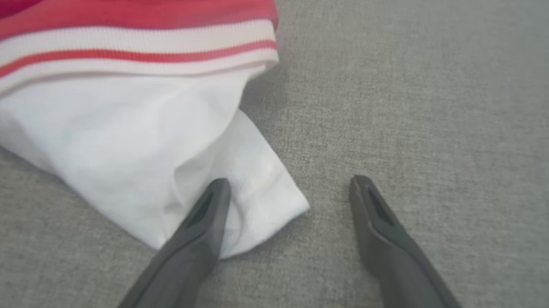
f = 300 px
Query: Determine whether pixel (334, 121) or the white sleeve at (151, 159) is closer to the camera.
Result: The white sleeve at (151, 159)
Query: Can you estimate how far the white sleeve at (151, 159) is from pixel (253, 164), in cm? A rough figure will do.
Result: ~3 centimeters
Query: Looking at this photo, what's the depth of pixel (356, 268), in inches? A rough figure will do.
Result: ~3 inches
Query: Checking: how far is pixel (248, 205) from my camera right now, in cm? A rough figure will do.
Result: ~9 centimeters
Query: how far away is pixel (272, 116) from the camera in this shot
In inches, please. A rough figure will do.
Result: ~4 inches
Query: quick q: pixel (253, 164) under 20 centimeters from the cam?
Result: Yes
